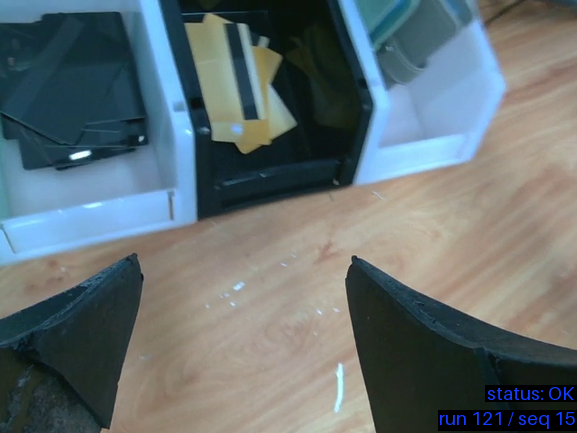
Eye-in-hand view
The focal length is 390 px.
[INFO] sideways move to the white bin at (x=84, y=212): left by 9.0 cm
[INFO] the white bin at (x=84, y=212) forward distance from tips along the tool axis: 5.9 cm
